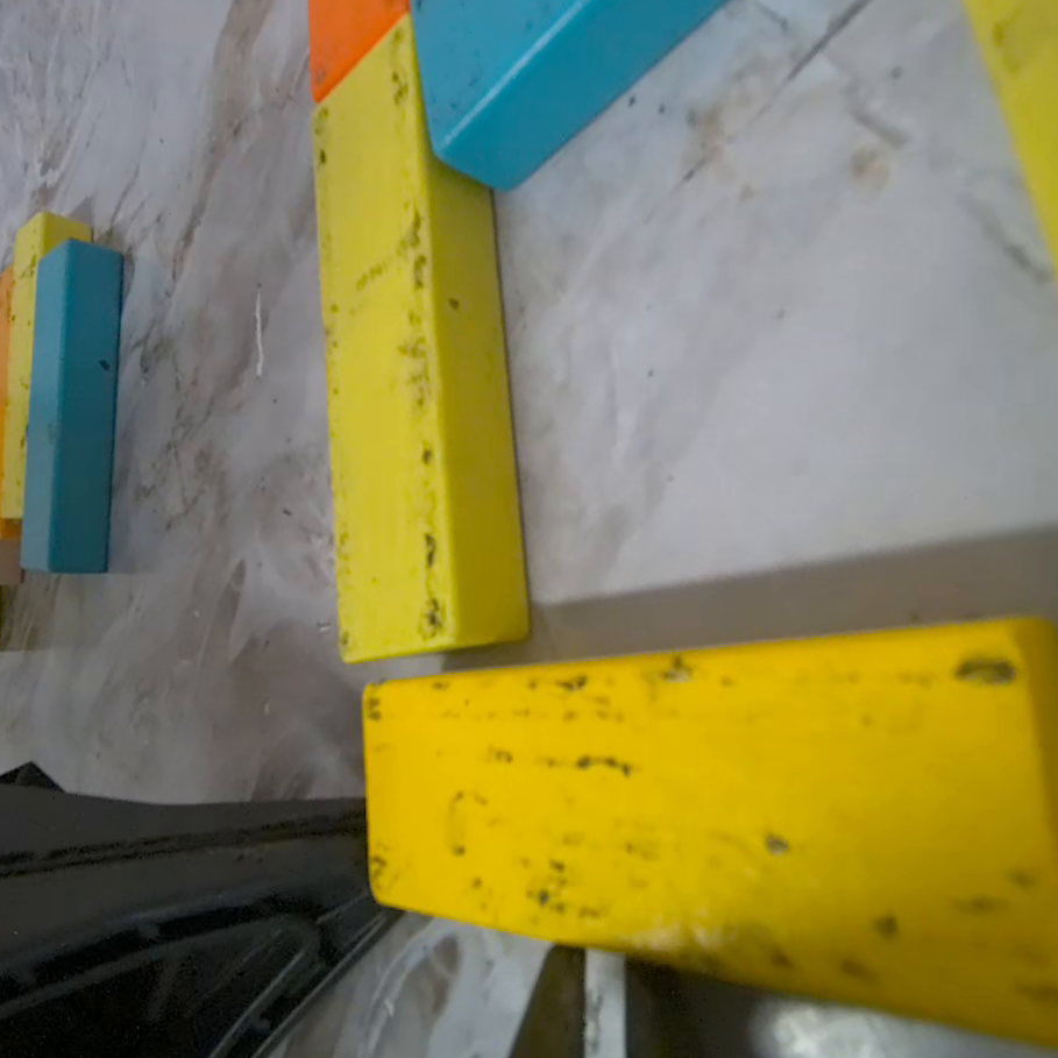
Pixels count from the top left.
So how far away from us is the deep yellow block at column 433, row 588 in this picture in inches?
Answer:
It's roughly 4.2 in from the lens.
What is the length of the deep yellow block at column 433, row 588 at its widest or tallest, whichever is longer in inches?
Answer:
I make the deep yellow block at column 433, row 588 about 3.5 in.
Depth reading at the deep-yellow block at column 45, row 229 in inches?
Answer:
About 9.6 in.
